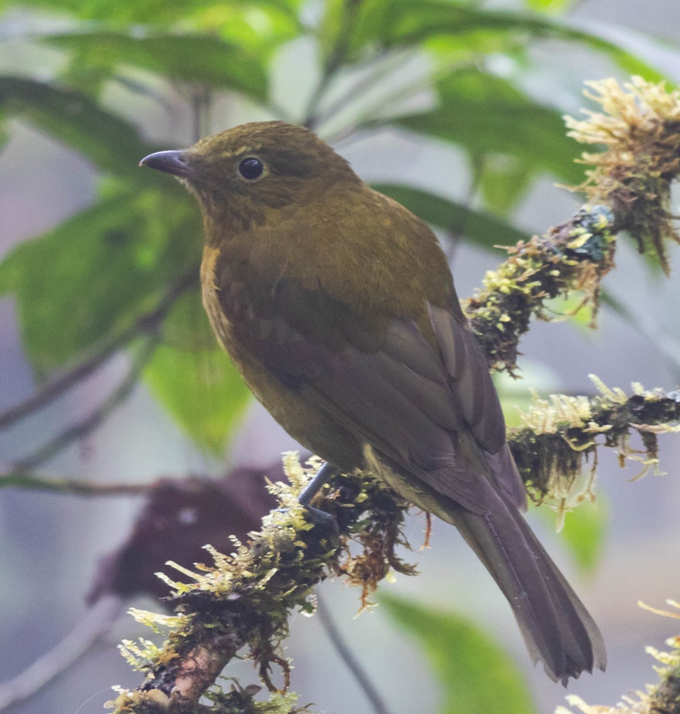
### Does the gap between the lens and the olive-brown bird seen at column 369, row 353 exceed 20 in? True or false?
false

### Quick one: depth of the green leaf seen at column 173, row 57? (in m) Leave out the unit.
0.432

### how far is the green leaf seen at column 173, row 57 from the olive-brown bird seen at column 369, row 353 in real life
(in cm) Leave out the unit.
15.3

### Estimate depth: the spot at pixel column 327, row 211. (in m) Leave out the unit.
0.365

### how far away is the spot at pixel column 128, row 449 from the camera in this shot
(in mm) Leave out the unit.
535

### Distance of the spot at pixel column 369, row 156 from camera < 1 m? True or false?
true

